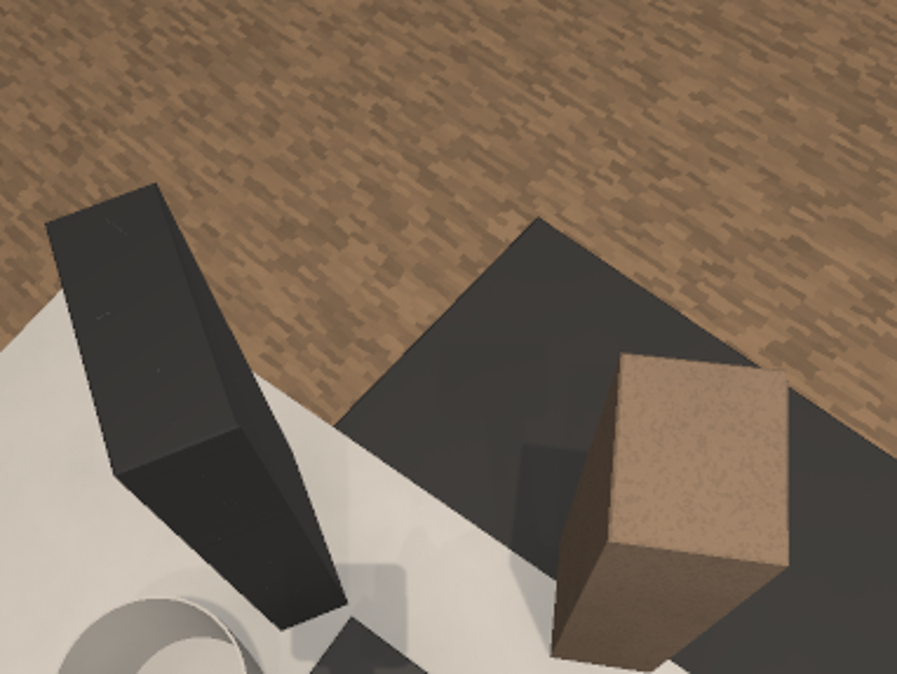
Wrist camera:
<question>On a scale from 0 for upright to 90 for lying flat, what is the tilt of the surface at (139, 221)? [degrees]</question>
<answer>90°</answer>
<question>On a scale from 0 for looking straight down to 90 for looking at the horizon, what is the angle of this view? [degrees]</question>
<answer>27°</answer>
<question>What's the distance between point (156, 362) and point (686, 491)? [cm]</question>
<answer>14.4 cm</answer>
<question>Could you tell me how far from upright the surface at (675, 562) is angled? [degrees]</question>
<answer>0°</answer>
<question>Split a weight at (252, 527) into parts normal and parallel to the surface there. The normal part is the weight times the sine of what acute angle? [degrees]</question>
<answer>0°</answer>
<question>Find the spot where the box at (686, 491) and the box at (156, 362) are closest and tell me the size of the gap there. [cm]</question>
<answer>9.6 cm</answer>
